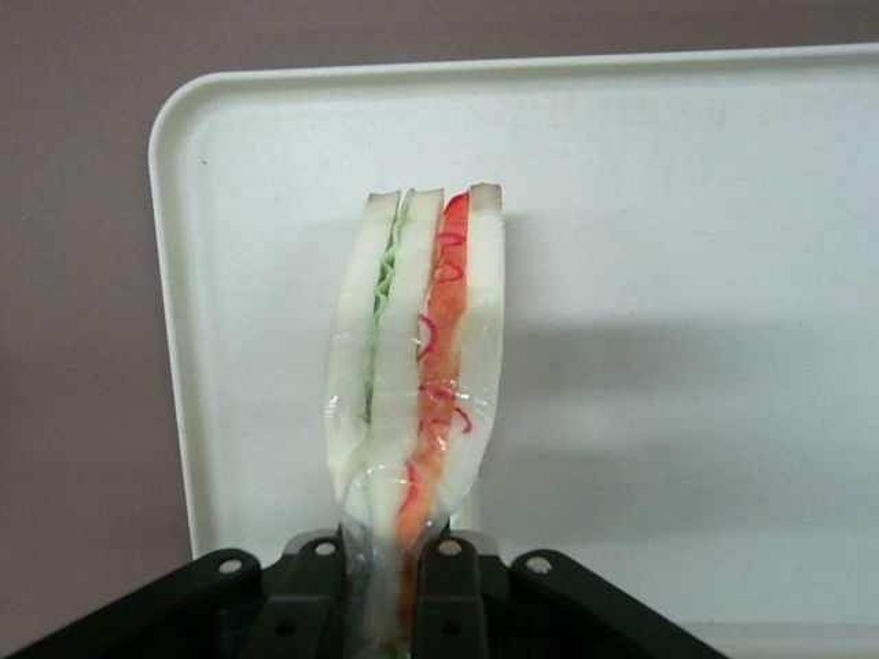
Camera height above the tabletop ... 230 mm
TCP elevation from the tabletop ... 78 mm
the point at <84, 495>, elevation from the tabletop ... 0 mm
